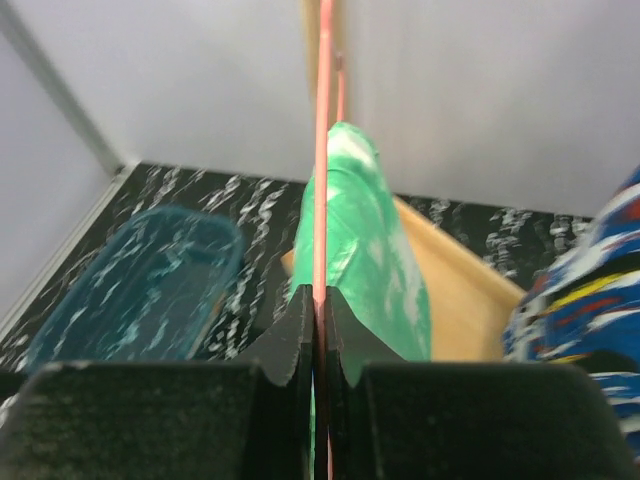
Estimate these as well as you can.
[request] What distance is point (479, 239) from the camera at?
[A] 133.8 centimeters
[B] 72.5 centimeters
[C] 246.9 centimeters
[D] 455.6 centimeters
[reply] B
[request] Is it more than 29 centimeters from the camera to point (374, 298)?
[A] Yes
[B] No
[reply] B
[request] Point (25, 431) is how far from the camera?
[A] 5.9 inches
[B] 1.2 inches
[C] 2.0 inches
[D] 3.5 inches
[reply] B
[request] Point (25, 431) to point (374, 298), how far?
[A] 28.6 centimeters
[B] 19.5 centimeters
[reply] B
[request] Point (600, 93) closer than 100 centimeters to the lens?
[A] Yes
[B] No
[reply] A
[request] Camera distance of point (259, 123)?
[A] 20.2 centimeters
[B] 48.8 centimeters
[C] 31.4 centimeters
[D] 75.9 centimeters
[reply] D
